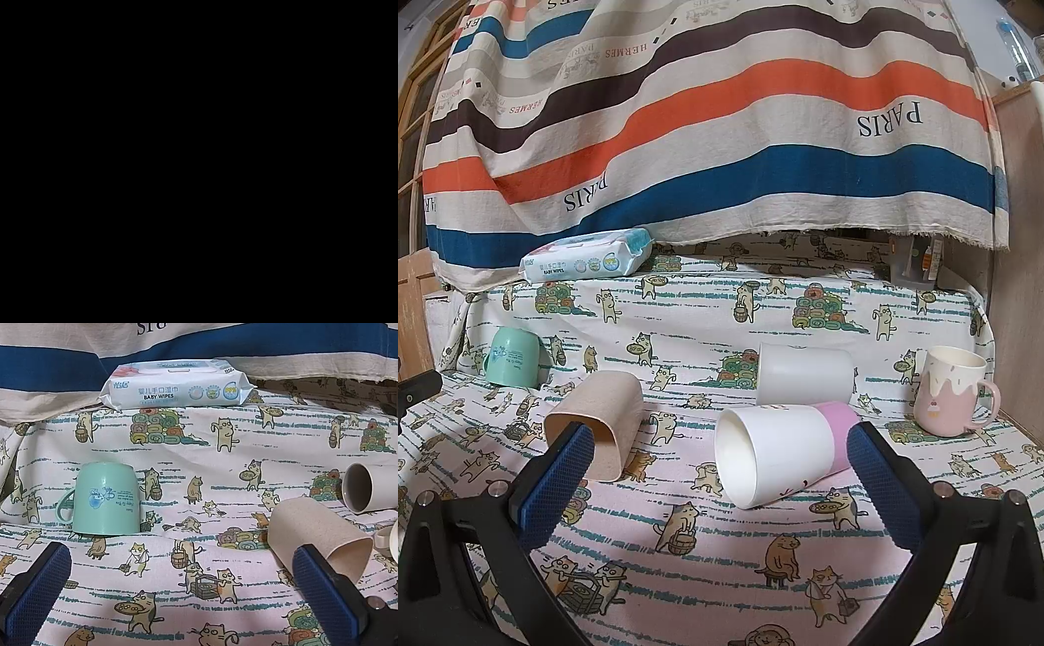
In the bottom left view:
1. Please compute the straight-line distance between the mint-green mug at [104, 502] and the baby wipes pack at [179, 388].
I get 178 millimetres.
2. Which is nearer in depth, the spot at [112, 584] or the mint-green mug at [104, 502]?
the spot at [112, 584]
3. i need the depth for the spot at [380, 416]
It's roughly 415 millimetres from the lens.
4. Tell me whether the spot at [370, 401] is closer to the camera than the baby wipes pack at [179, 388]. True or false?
False
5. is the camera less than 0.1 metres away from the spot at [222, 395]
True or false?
False
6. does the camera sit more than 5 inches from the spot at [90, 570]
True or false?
True
